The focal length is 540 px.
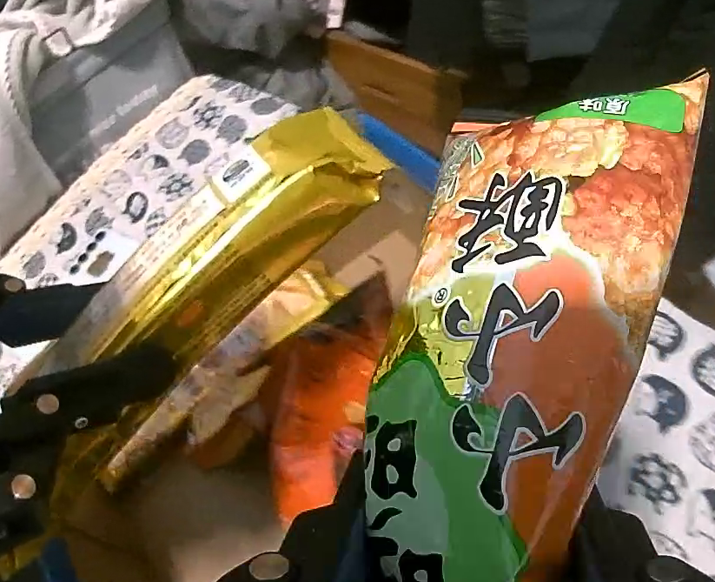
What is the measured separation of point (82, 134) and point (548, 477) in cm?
64.2

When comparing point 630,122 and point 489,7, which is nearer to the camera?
point 630,122

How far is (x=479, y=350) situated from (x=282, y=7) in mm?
836

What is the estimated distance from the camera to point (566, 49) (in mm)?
498

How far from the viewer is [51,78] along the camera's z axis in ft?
1.628

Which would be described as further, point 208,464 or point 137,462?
point 137,462

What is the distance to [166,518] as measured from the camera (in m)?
0.328

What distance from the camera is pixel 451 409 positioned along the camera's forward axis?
9.0 centimetres

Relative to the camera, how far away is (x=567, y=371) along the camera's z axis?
0.083 metres

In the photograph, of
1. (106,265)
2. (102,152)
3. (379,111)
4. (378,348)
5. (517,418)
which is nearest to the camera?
(517,418)

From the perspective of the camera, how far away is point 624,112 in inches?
3.75

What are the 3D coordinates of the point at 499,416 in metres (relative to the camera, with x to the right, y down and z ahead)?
(0.023, 0.021, 0.085)

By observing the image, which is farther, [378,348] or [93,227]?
[93,227]

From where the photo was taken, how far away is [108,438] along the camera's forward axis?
176 mm

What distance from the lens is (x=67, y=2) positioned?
0.559 metres

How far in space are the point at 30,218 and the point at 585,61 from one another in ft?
2.109

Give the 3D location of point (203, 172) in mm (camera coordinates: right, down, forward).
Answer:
(-162, -121, 531)

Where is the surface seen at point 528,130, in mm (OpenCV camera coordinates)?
(35, -35, 107)

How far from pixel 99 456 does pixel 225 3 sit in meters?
0.756

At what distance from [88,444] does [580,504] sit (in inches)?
6.52

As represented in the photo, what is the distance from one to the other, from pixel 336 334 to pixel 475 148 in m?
0.176

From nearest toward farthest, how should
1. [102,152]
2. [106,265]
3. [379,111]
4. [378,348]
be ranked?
1. [378,348]
2. [106,265]
3. [102,152]
4. [379,111]

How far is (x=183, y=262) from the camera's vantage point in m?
0.167
